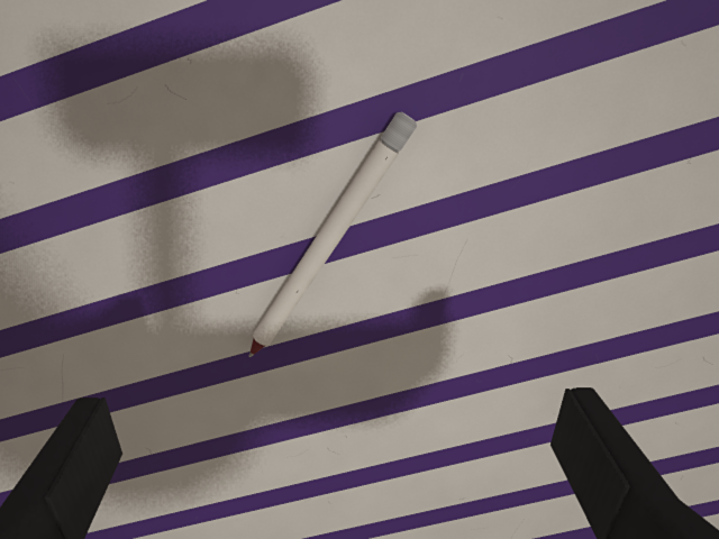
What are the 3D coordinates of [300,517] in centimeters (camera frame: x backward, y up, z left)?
(-24.6, -12.3, 3.0)

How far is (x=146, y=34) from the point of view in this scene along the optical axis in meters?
0.14

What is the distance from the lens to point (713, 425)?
23.3 centimetres

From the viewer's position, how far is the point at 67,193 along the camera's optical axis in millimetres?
162

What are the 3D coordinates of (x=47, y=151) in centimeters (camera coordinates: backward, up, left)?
(-15.5, 3.8, 10.1)

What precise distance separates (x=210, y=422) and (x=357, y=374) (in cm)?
6.9

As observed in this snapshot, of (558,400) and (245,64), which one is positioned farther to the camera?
(558,400)

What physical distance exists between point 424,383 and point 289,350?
0.06 meters

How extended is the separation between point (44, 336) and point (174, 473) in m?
0.09

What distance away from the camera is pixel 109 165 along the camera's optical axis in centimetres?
15.9

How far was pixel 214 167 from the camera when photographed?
162 mm

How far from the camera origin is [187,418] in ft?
0.69

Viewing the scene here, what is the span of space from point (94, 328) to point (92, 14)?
11.1 centimetres

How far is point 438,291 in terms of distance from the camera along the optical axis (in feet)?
0.62

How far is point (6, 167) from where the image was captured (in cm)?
15.7

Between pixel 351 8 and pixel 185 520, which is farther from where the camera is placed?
pixel 185 520

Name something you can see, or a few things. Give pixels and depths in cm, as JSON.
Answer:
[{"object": "pen", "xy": [335, 228], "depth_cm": 16.7}]
